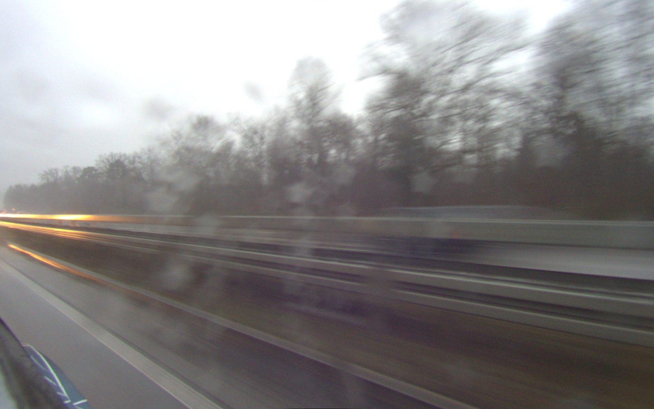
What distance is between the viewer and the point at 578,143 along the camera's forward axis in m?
22.7

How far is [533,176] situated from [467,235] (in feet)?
86.1

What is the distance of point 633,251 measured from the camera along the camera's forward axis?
2445 millimetres

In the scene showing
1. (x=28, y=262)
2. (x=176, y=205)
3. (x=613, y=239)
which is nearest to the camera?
(x=613, y=239)

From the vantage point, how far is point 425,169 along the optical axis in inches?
1285

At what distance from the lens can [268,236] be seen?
4983 millimetres

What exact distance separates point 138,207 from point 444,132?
6422cm

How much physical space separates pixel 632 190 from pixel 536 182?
17.1 feet

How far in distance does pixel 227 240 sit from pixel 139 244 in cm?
273

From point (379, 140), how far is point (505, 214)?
34.6 m

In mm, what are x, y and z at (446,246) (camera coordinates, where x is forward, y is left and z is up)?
(3350, -1223, -412)

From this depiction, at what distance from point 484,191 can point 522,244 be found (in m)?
38.6

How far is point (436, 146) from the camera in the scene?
3292cm

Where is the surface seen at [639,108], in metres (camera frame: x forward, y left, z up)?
(26.98, -25.24, 7.30)

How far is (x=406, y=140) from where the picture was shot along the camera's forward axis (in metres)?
34.7

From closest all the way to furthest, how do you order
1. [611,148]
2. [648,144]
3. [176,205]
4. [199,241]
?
1. [199,241]
2. [611,148]
3. [648,144]
4. [176,205]

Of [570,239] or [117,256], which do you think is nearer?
[570,239]

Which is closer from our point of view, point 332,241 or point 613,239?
point 613,239

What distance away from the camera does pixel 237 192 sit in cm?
5199

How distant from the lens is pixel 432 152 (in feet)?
108

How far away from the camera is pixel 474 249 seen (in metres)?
3.19

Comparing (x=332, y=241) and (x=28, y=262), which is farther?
(x=28, y=262)

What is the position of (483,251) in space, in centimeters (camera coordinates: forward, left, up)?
(316, -150, -44)
